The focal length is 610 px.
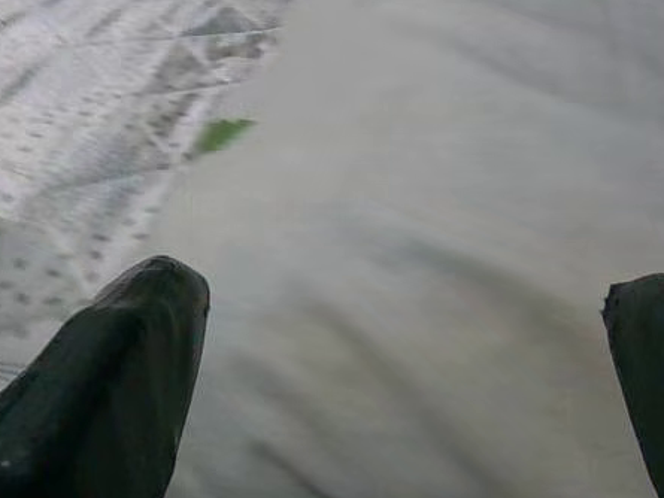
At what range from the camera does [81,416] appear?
6.2 centimetres

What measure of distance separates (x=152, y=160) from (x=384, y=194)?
0.289 metres

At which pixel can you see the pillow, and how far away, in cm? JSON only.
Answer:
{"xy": [509, 210], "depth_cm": 17.2}

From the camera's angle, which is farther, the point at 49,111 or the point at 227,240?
the point at 49,111

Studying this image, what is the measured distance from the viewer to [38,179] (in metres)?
0.402

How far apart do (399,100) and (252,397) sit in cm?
11.4

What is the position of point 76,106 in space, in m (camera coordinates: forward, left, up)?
(0.479, 0.195, 0.109)

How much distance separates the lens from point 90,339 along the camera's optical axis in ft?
0.233

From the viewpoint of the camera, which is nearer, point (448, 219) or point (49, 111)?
point (448, 219)

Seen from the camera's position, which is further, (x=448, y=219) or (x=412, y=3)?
(x=412, y=3)

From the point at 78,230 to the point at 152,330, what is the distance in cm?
32.1

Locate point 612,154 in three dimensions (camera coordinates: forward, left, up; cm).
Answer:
(17.6, -8.3, 2.8)

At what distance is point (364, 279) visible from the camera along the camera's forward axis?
0.177 metres

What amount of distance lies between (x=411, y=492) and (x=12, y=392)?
0.129 m

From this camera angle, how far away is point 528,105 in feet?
0.642

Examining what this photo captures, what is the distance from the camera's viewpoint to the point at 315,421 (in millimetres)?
178

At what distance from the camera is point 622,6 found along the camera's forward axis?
233mm

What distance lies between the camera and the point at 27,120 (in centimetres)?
45.5
